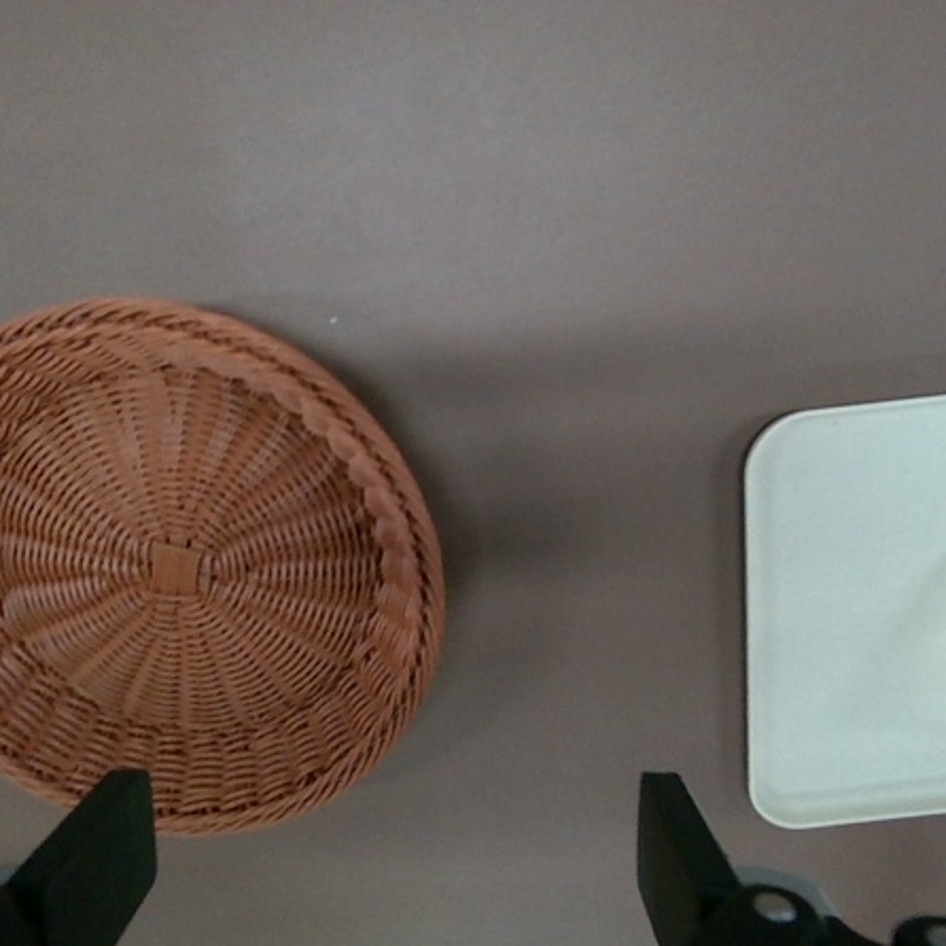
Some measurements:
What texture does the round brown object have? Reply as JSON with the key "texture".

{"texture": "woven"}

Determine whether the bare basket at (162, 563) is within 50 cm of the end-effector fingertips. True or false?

true

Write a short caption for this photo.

Wicker basket and pale tray

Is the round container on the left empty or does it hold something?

It is empty.

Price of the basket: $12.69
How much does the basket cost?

The basket costs $12.69.

